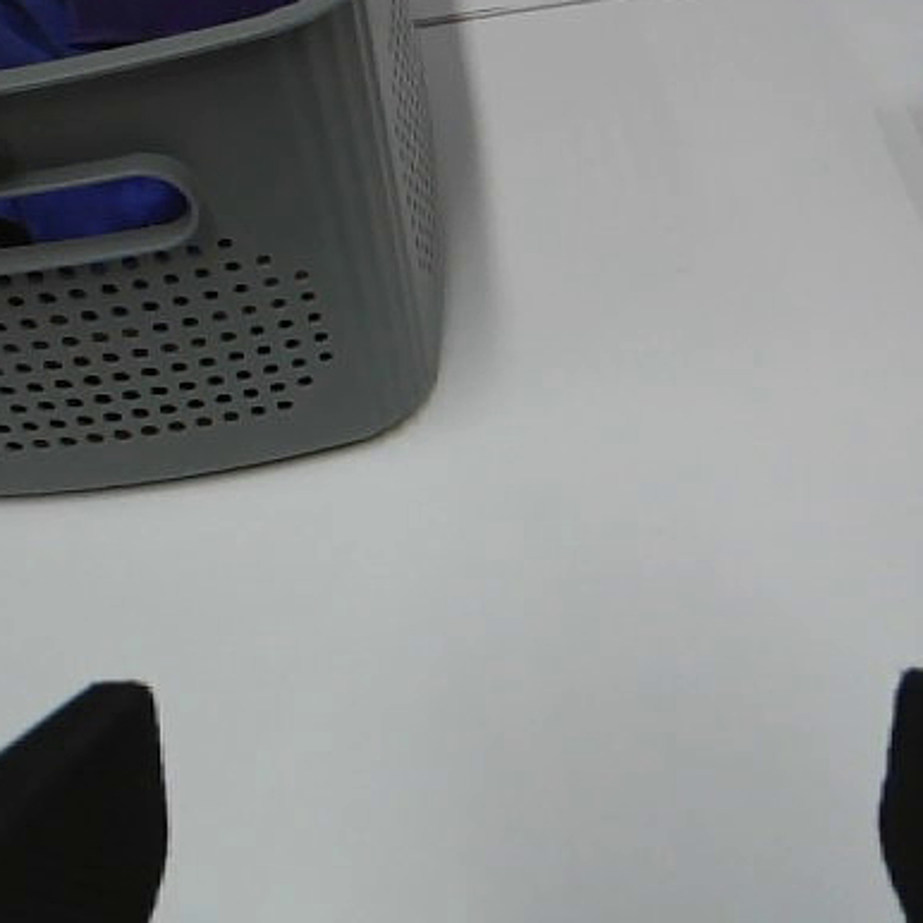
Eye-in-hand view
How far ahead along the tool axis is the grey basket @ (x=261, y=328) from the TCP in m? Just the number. 0.313
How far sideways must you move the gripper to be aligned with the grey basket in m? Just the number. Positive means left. +0.088
